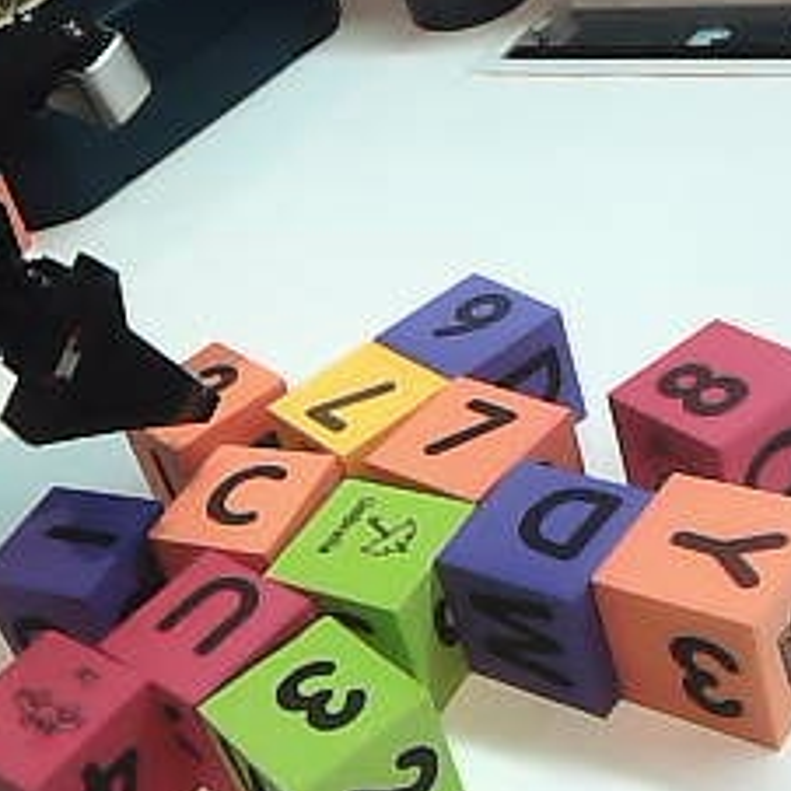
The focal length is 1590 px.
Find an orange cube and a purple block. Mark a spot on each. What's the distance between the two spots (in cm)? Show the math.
Orange cube: pixel (719, 593), depth ≈ 43.7 cm
Purple block: pixel (516, 568), depth ≈ 47.0 cm
Offset in the image plane ≈ 5.1 cm
Depth offset = 47.0 - 43.7 = 3.3 cm
Distance = sqrt(offset in the image plane^2 + depth offset^2) = sqrt(5.1^2 + 3.3^2) = 6.1 cm
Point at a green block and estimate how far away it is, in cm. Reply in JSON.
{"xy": [330, 733], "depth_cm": 44.1}
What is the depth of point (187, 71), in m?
0.902
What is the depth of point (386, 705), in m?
0.443
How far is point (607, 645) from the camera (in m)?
0.471
